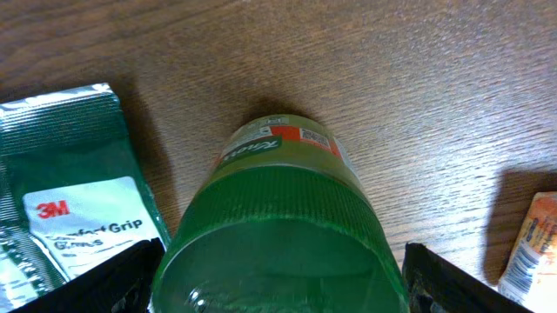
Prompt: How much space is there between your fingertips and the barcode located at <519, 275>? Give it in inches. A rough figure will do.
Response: 6 in away.

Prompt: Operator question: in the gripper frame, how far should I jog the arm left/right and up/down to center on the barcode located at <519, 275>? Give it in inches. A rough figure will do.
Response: Go 5 in right and 2 in down.

